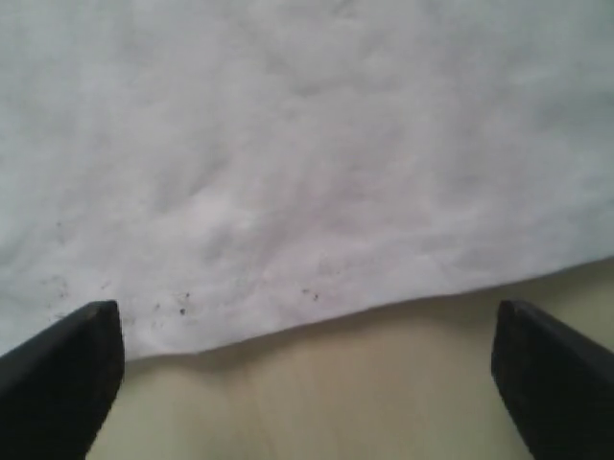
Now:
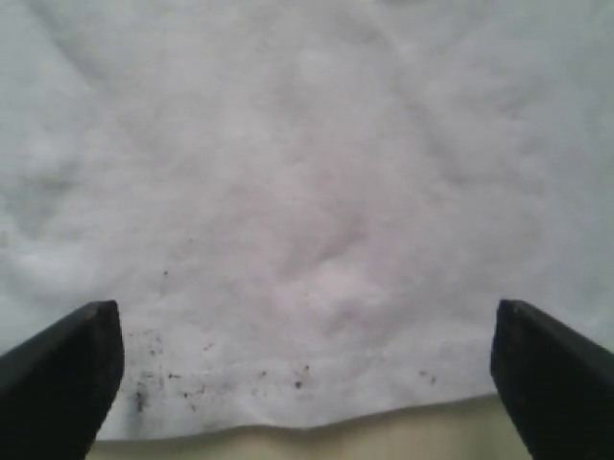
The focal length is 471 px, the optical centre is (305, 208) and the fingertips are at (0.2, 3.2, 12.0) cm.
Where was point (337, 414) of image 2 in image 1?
[224, 337]
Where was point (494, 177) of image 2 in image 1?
[342, 81]
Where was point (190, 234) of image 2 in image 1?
[73, 186]
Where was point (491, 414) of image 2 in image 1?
[384, 328]
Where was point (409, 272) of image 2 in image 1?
[276, 191]
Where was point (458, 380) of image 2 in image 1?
[340, 295]
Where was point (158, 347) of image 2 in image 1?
[65, 290]
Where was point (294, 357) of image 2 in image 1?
[178, 287]
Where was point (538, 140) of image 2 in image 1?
[381, 33]
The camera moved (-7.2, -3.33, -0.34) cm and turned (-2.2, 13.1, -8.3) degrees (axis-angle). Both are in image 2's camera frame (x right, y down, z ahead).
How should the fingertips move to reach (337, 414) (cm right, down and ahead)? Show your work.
Same point in image 1: (224, 337)
Lens distortion: small
Without the rotation = (224, 337) rotated by (2.2, -13.1, 8.3) degrees = (90, 305)
Parallax in x = 90 - 337 = -247 px
Pixels from centre = 90 - 305 = -215 px
Depth = (focal length * move right - pixels from centre * move ahead) / parallax = (471 * (-7.2) - (-215) * (-0.34)) / (-247) = (-3391.2 - 73.1) / (-247) = -3464.3 / (-247) = 14.0 cm
Right of the camera = (x - centre x) * depth / focal length = (337 - 305) * 14.0 / 471 = 1.0 cm
Down from the camera = (y - centre y) * depth / focal length = (414 - 208) * 14.0 / 471 = 6.1 cm
Offset = (right, down, depth) - fingertips = (1.0, 6.1, 14.0) - (0.2, 3.2, 12.0) = (0.8, 2.9, 2.0) cm
Is that point where the fingertips would close? no
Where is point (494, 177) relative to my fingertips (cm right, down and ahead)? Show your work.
Same point in image 1: (342, 81)
Lens distortion: small
Without the rotation = (342, 81) rotated by (2.2, -13.1, 8.3) degrees = (254, 60)
Parallax in x = 254 - 494 = -240 px
Pixels from centre = 254 - 305 = -51 px
Depth = (focal length * move right - pixels from centre * move ahead) / parallax = (471 * (-7.2) - (-51) * (-0.34)) / (-240) = (-3391.2 - 17.34) / (-240) = -3408.54 / (-240) = 14.2 cm
Right of the camera = (x - centre x) * depth / focal length = (494 - 305) * 14.2 / 471 = 5.7 cm
Down from the camera = (y - centre y) * depth / focal length = (177 - 208) * 14.2 / 471 = -0.9 cm
Offset = (right, down, depth) - fingertips = (5.7, -0.9, 14.2) - (0.2, 3.2, 12.0) = (5.5, -4.1, 2.2) cm
Is that point where the fingertips would close? no
